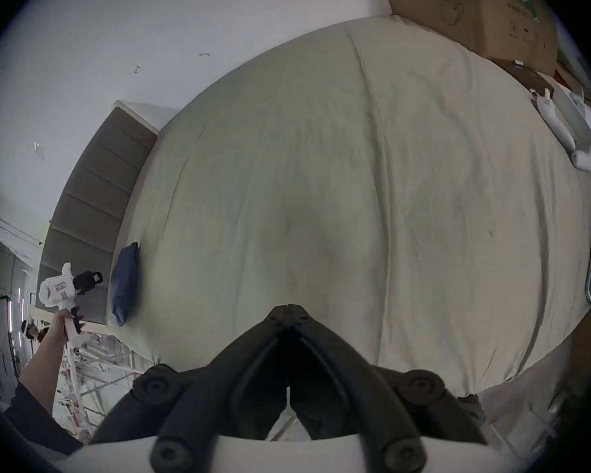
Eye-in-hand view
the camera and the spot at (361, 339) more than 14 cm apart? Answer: Yep
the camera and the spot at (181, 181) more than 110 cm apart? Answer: Nope
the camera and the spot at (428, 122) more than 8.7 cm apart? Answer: Yep
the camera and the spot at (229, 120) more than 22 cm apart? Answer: Yep
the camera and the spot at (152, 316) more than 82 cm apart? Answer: Nope
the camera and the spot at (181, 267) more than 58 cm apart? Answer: Nope
